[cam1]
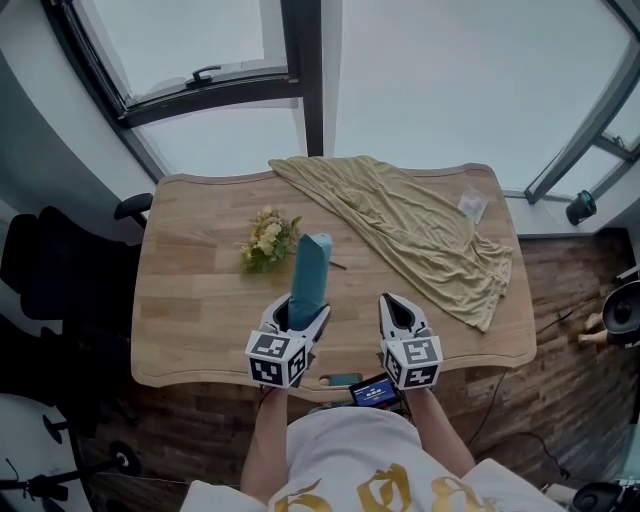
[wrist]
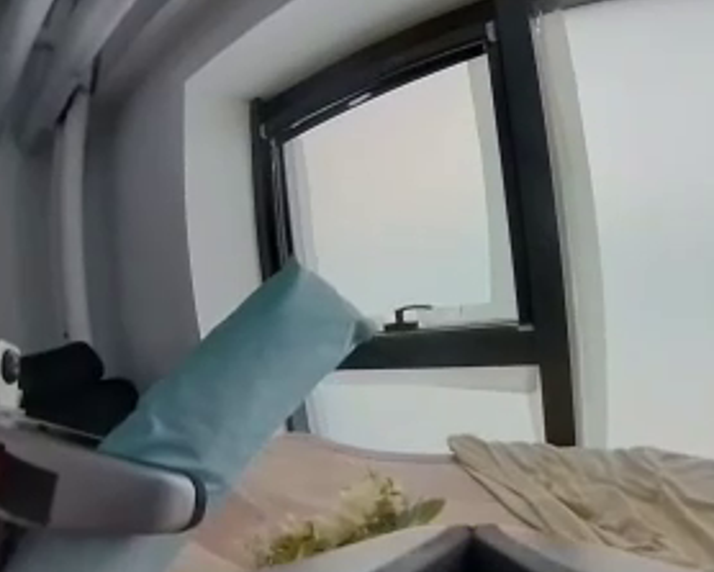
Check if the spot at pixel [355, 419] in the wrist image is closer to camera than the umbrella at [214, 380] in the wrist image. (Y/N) N
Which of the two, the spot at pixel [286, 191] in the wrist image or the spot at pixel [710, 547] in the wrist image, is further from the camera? The spot at pixel [286, 191] in the wrist image is the farther one.
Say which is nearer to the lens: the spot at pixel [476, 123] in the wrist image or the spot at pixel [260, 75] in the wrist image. The spot at pixel [476, 123] in the wrist image is closer to the camera.
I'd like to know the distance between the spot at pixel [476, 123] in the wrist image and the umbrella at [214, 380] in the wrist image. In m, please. ~0.99m
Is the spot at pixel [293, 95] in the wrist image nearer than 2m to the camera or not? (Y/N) Y
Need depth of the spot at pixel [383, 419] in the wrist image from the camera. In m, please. 1.18m.
